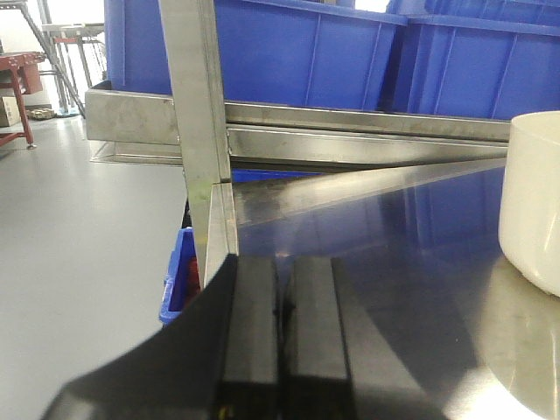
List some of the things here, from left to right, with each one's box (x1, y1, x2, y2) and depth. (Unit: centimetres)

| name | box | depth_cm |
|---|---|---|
| blue plastic bin | [106, 0, 407, 110] | 67.8 |
| blue plastic bin | [159, 228, 196, 325] | 80.9 |
| blue plastic bin | [393, 16, 560, 119] | 66.6 |

